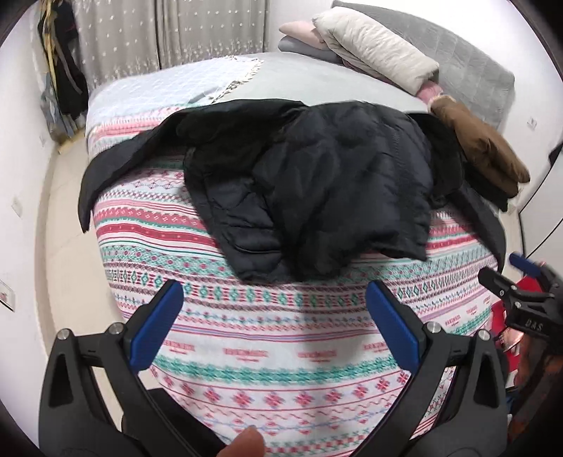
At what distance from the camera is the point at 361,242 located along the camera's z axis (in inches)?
6.33

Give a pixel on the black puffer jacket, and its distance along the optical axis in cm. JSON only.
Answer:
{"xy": [317, 183], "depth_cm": 20.2}

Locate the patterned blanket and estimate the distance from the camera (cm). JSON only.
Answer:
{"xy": [282, 352], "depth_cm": 18.6}

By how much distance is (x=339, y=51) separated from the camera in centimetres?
108.6

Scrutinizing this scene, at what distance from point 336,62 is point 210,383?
69.59 inches

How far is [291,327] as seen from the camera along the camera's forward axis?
0.665 ft

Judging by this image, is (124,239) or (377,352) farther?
(124,239)

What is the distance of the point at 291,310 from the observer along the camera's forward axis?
8.45 inches

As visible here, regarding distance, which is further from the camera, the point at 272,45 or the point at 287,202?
the point at 272,45

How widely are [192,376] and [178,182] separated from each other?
272mm

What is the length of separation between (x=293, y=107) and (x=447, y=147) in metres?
0.214

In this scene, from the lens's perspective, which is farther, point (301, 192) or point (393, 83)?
point (393, 83)

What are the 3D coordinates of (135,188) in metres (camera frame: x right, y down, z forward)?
(-0.225, -0.062, 0.296)

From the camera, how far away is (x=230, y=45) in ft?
5.766

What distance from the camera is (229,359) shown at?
17.7 centimetres

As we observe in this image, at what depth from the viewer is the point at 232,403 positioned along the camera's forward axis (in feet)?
0.488

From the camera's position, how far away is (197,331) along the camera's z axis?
190 mm

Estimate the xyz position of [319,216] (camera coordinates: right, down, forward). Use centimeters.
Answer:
(4.2, -1.0, 20.2)

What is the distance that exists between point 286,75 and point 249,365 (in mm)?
999
